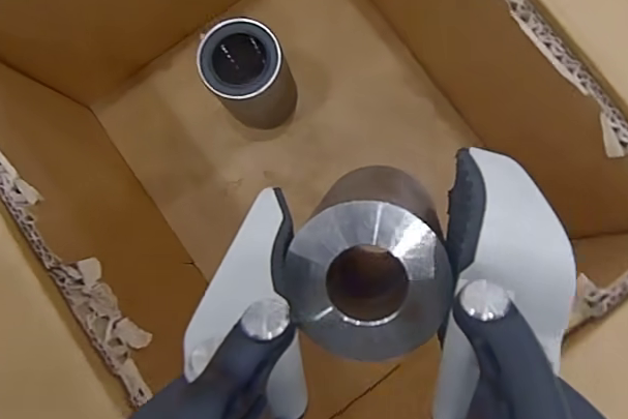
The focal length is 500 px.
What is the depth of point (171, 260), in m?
0.313
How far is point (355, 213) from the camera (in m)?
0.106
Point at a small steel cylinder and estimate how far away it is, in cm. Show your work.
Position in the image: (240, 55)
Edges: (219, 99), (281, 46)
Apparent span = √((281 − 219)² + (99 − 46)²) = 82 px
Actual span ≈ 4.8 cm
Depth = focal length × actual span / apparent span = 500 × 4.8 / 82 = 29.3 cm
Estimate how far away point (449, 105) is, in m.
0.362
